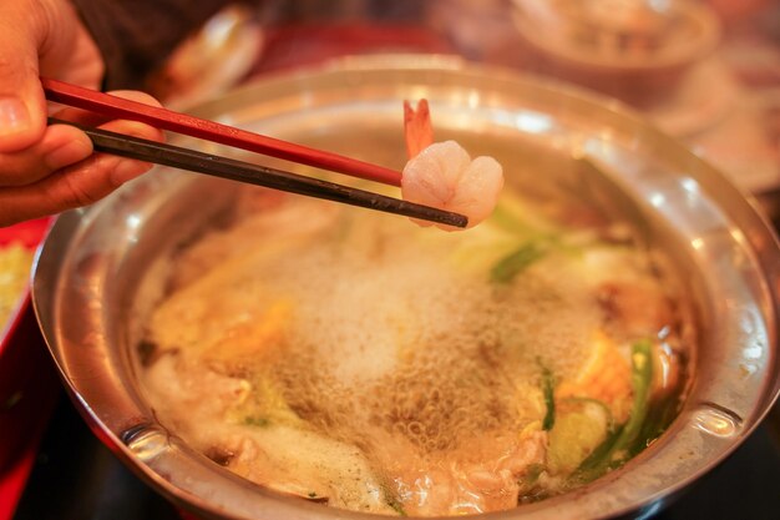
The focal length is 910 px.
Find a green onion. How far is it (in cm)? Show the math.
Location: (515, 263)
Opposite edges: (491, 279), (538, 247)
Size in the image = sqrt((538 - 491)**2 + (279 - 247)**2) = 57 px
Real size ~ 2.8 cm
Distance = focal length * real size / size in the image = 910 * 2.8 / 57 = 44.7 cm
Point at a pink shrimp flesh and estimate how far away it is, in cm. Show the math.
Location: (446, 172)
Opposite edges: (404, 102), (487, 216)
Size in the image = sqrt((487 - 404)**2 + (216 - 102)**2) = 141 px
Real size ~ 5.2 cm
Distance = focal length * real size / size in the image = 910 * 5.2 / 141 = 33.6 cm
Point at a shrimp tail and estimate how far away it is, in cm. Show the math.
Location: (418, 127)
Opposite edges: (416, 155), (418, 101)
Size in the image = sqrt((418 - 416)**2 + (155 - 101)**2) = 54 px
Real size ~ 2.0 cm
Distance = focal length * real size / size in the image = 910 * 2.0 / 54 = 33.7 cm
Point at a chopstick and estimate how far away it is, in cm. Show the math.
Location: (258, 173)
Opposite edges: (49, 121), (467, 222)
Size in the image = sqrt((467 - 49)**2 + (222 - 121)**2) = 430 px
Real size ~ 15.0 cm
Distance = focal length * real size / size in the image = 910 * 15.0 / 430 = 31.7 cm
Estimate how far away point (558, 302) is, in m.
0.423
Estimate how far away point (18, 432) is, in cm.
37.8
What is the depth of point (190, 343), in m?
0.400
